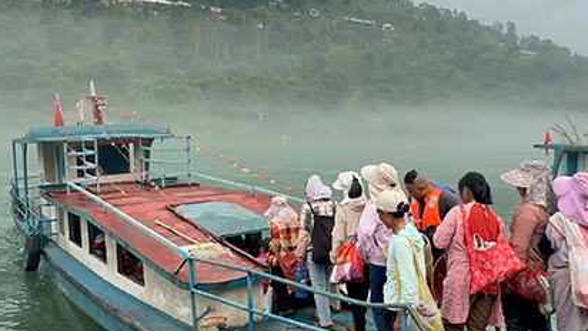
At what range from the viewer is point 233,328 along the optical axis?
5.87 m

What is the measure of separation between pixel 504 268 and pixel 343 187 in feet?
5.71

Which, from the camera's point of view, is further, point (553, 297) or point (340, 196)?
point (340, 196)

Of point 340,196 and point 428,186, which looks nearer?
point 428,186

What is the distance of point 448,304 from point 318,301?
6.26ft

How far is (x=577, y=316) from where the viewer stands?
387 cm

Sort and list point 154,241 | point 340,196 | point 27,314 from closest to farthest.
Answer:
point 154,241 < point 27,314 < point 340,196

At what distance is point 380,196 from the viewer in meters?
3.76

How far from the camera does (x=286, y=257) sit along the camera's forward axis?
6161 mm

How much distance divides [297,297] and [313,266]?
1.17 metres

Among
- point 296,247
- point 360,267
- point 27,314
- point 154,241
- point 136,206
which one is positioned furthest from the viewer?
point 27,314

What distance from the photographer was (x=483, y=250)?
380 centimetres

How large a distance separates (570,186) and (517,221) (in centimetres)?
44

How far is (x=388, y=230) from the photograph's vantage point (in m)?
4.33

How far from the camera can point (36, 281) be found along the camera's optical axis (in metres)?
12.6

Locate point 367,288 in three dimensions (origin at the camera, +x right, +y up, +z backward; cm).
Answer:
(69, -115, -522)

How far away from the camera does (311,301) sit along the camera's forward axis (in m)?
6.73

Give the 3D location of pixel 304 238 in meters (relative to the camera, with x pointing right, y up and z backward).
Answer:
(0.12, -0.74, -5.68)

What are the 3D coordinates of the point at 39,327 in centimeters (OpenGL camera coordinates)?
(-431, -277, -1007)

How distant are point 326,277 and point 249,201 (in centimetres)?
395

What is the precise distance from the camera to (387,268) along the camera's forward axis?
3948mm

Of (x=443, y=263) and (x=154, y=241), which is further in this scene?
(x=154, y=241)

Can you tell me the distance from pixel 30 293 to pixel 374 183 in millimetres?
9945
